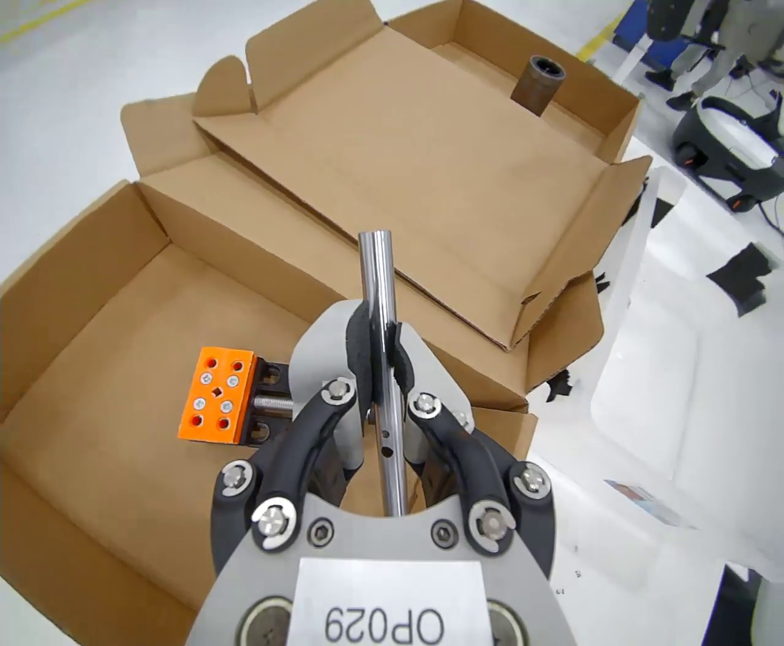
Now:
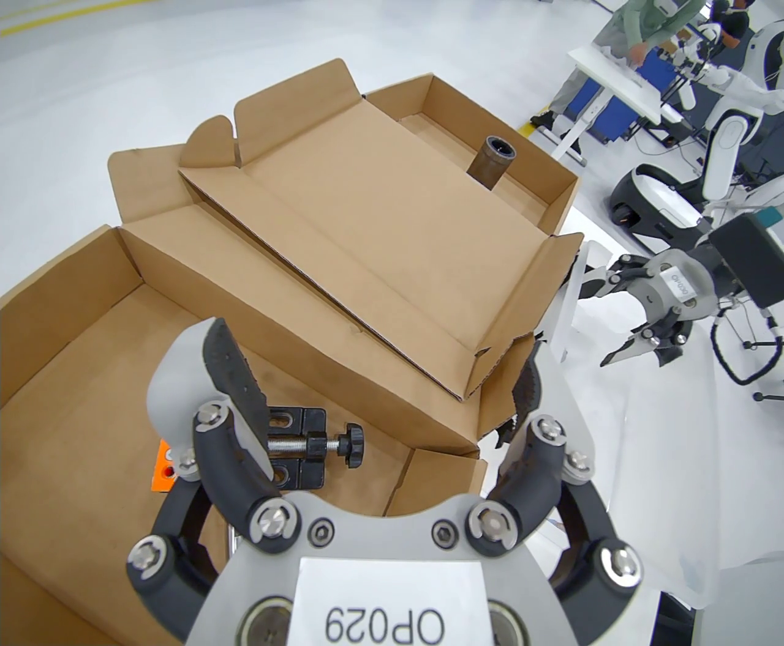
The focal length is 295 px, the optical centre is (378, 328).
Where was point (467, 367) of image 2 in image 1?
[513, 316]
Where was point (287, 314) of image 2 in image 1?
[312, 262]
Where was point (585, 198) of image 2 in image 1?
[645, 137]
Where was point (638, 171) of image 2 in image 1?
[704, 104]
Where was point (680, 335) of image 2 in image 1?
[766, 274]
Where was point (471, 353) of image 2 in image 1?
[517, 301]
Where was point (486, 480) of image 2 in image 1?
[535, 436]
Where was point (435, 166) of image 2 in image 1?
[471, 93]
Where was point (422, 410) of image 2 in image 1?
[463, 361]
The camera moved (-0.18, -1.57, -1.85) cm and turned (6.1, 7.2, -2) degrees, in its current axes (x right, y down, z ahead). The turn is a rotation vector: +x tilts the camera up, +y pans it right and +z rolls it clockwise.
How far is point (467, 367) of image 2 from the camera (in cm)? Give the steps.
In image 1: (513, 316)
Lens distortion: small
Corrected for the turn = (513, 316) rotated by (-6.1, -7.2, 2) degrees = (470, 351)
Shift in y = 351 - 367 = -16 px
Pixels from centre = 351 - 328 = 23 px
Depth = (focal length * move down - pixels from centre * move ahead) / shift = (295 * (-1.57) - 23 * (-1.85)) / (-16) = (-463.15 - (-42.55)) / (-16) = -420.6 / (-16) = 26.3 cm
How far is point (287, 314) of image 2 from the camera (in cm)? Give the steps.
In image 1: (312, 262)
Lens distortion: small
Corrected for the turn = (312, 262) rotated by (-6.1, -7.2, 2) degrees = (275, 290)
Shift in y = 290 - 314 = -24 px
Pixels from centre = 290 - 328 = -38 px
Depth = (focal length * move down - pixels from centre * move ahead) / shift = (295 * (-1.57) - (-38) * (-1.85)) / (-24) = (-463.15 - 70.3) / (-24) = -533.45 / (-24) = 22.2 cm
